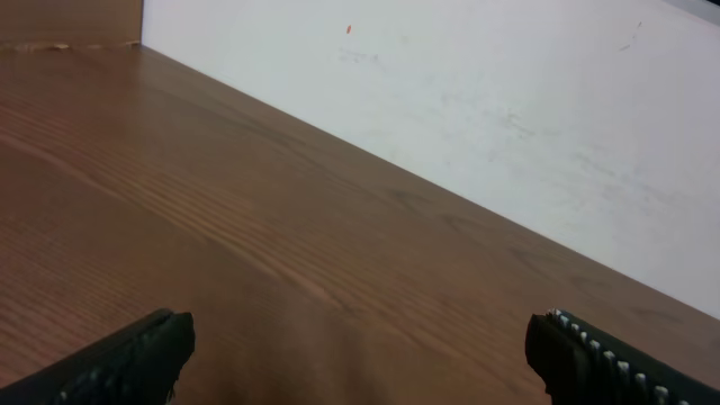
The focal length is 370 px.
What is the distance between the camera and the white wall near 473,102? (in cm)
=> That's 55.5 centimetres.
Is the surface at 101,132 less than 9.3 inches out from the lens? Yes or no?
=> no
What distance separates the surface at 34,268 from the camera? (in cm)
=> It's roughly 25.0 centimetres from the lens.
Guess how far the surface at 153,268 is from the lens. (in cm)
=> 28.5 centimetres.
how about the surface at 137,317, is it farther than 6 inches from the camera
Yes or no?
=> yes
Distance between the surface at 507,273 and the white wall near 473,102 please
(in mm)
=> Around 258 millimetres, point to point.
